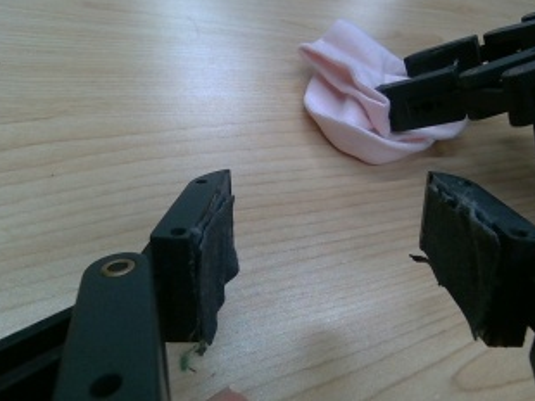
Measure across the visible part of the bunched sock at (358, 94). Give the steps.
True size: about 8.6 cm
Opposite edges: (304, 44), (420, 151)
Apparent size = sqrt((420 - 304)^2 + (151 - 44)^2) = 158 px
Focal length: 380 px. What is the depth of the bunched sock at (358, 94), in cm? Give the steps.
Distance = focal length * true size / apparent size = 380 * 8.6 / 158 = 20.7 cm
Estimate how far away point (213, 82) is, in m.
0.19
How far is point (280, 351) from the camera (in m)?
0.11
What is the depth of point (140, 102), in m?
0.16
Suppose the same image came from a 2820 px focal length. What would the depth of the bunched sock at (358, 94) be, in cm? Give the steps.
Distance = focal length * true size / apparent size = 2820 * 8.6 / 158 = 153.5 cm
